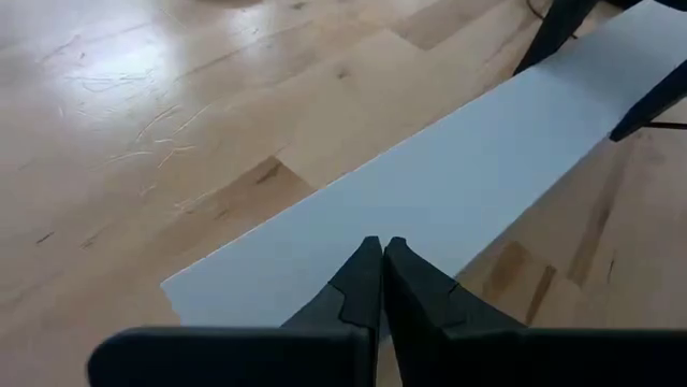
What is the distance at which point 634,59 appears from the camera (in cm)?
19.0

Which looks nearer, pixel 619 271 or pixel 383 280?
pixel 383 280

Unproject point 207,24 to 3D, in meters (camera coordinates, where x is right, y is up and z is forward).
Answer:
(-0.108, 0.134, 0.270)

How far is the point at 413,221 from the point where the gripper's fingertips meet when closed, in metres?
0.02

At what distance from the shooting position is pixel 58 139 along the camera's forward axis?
18.5cm

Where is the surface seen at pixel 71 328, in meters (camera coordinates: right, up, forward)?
(-0.107, -0.052, 0.134)

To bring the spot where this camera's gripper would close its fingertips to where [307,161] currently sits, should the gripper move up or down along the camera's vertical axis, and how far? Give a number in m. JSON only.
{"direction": "up", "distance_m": 0.039}

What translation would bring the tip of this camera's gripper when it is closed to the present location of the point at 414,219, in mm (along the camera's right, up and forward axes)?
(14, 11, 12)

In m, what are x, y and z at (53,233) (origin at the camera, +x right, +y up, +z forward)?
(-0.132, -0.017, 0.155)

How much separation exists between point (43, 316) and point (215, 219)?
7.5 cm

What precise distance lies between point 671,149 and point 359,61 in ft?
0.84

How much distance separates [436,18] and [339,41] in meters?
0.11

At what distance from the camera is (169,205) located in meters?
0.17

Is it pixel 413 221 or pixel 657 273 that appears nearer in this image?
pixel 413 221

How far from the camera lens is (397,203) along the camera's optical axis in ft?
0.41

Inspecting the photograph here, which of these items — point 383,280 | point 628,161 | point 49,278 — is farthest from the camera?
point 628,161

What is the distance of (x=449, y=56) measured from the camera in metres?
0.30

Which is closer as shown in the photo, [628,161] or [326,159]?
[326,159]

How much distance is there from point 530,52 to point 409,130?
8.2 cm

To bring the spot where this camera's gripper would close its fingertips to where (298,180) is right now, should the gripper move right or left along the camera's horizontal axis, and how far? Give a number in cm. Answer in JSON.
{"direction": "left", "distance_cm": 3.6}

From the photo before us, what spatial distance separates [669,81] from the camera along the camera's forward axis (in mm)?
156

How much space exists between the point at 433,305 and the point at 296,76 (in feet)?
0.71

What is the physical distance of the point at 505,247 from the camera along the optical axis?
0.19 meters

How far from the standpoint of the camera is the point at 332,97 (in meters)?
0.24

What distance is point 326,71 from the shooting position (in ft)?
0.84

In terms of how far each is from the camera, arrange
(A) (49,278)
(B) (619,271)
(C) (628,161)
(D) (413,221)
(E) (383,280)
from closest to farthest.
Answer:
(E) (383,280) < (D) (413,221) < (A) (49,278) < (B) (619,271) < (C) (628,161)

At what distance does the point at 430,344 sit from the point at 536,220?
0.569 ft
